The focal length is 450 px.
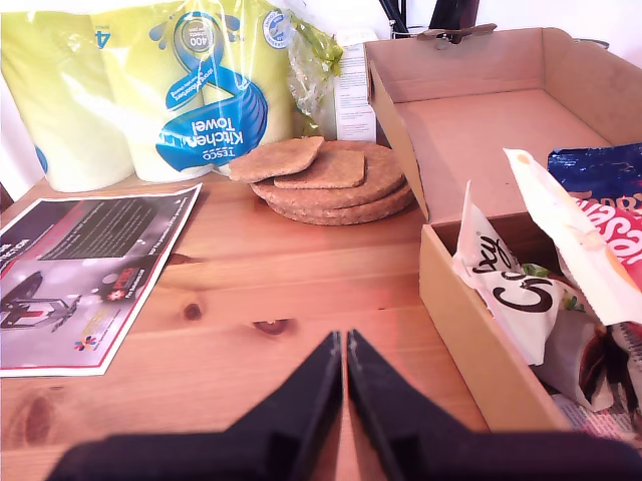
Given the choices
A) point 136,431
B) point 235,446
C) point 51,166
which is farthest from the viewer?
point 51,166

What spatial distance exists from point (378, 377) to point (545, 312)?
174mm

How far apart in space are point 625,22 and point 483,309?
26.02 inches

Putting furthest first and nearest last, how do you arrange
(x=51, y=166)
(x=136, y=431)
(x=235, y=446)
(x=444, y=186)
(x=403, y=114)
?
(x=51, y=166) > (x=403, y=114) > (x=444, y=186) > (x=136, y=431) > (x=235, y=446)

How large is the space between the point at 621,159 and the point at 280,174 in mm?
311

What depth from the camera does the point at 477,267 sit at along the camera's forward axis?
27.9cm

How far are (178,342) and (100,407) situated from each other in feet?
0.215

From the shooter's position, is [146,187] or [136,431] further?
[146,187]

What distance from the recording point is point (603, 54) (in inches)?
15.97

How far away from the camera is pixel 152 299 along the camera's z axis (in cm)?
38.4

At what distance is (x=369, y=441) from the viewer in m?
0.092

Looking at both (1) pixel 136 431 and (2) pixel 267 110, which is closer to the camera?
(1) pixel 136 431

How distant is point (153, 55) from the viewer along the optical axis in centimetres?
50.5

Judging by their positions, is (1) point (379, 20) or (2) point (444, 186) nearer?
(2) point (444, 186)

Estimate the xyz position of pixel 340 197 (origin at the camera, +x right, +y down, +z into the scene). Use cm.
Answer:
(1.3, -5.0, 46.7)

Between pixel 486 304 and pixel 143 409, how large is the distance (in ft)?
0.714

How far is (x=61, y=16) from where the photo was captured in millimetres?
471

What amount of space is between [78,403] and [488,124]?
1.350ft

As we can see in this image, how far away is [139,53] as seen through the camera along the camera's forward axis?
19.76 inches

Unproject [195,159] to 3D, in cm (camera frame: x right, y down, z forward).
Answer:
(-16.7, -10.9, 57.3)

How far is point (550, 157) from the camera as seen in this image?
336mm

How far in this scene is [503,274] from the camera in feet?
0.887

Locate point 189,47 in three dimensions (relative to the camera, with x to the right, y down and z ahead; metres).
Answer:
(-0.154, -0.221, 0.507)
